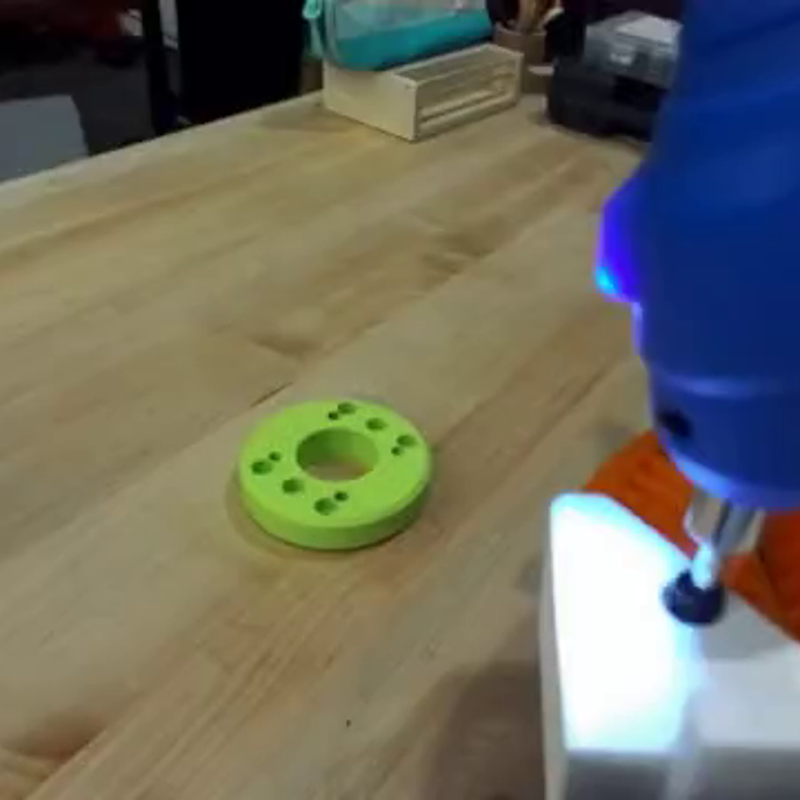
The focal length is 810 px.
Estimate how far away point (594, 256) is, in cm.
62.7
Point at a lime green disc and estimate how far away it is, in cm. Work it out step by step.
Position in the image: (334, 458)
Edge pixels: (238, 474), (430, 474)
Span in pixels = 430 - 238 = 192 px
Real span ≈ 8.6 cm
Depth = focal length × real span / span in pixels = 810 × 8.6 / 192 = 36.3 cm
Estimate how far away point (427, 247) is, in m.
0.60
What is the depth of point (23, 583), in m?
0.33
